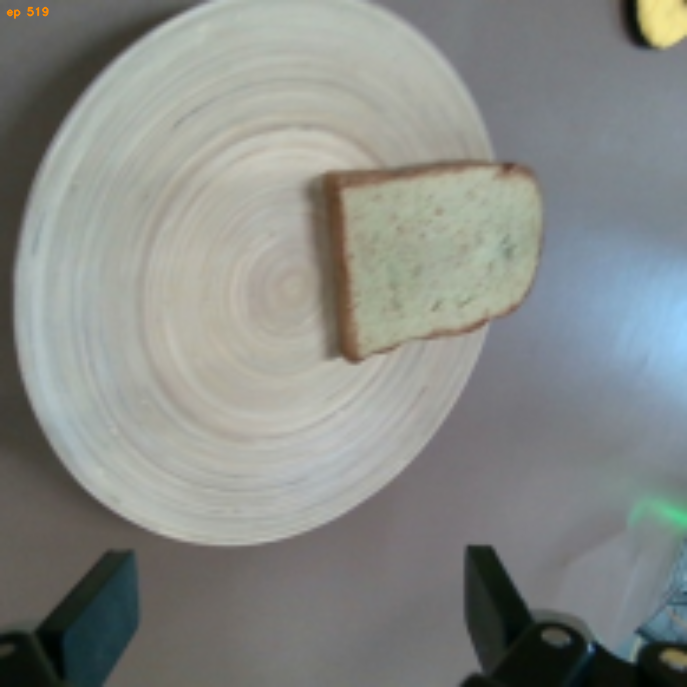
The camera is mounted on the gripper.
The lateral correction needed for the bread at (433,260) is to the right.
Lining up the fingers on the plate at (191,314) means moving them 0.068 m left and 0.069 m up.
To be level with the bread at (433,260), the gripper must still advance 0.190 m.
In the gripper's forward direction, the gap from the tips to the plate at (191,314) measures 0.139 m.
